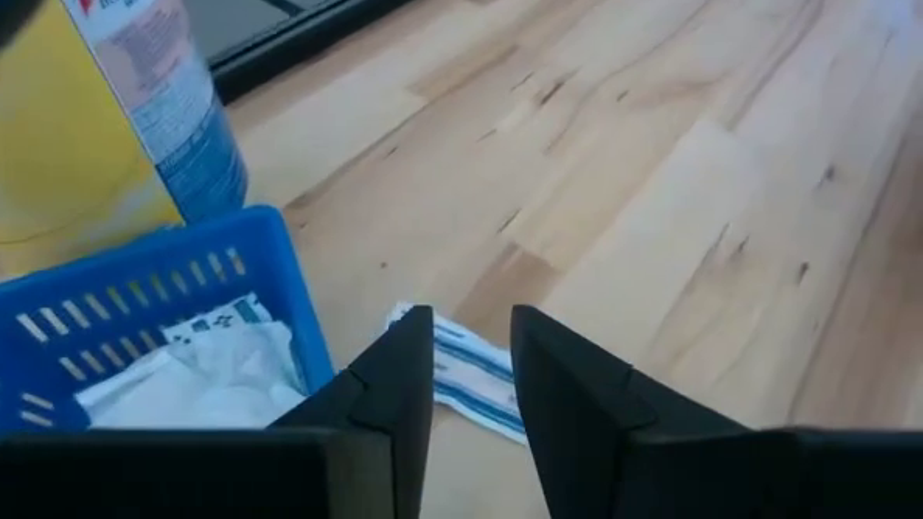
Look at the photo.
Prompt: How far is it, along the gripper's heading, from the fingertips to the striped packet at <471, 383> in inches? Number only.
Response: 2.9

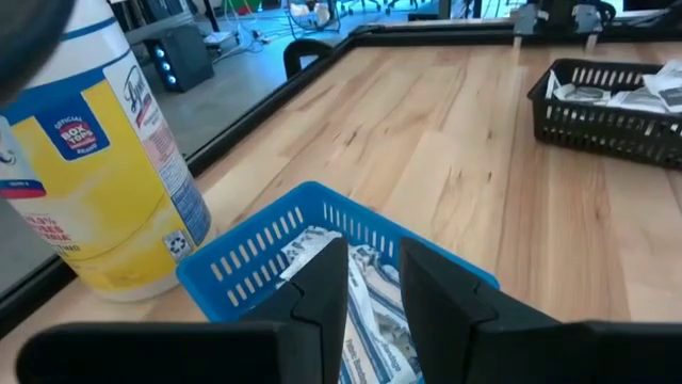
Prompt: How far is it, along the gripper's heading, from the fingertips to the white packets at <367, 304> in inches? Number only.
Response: 2.2

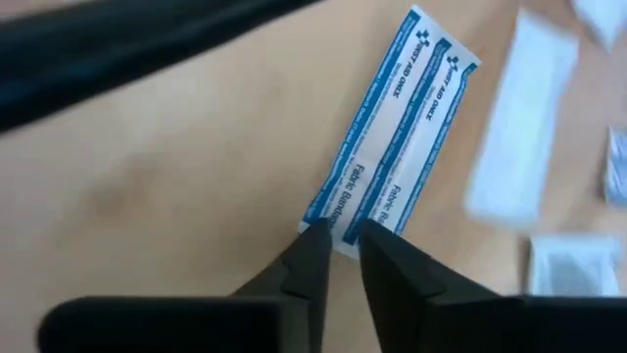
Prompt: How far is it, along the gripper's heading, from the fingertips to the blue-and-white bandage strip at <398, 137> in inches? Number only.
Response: 0.4

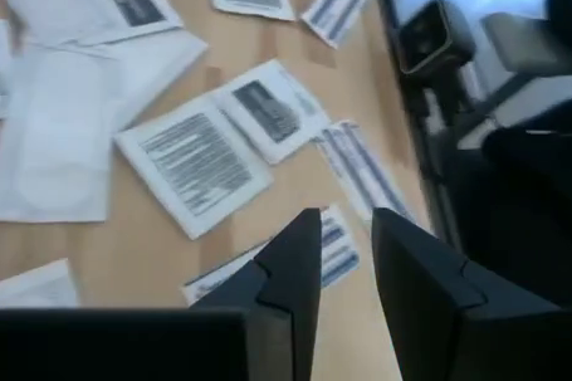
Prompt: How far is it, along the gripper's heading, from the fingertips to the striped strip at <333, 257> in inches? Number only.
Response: 3.2

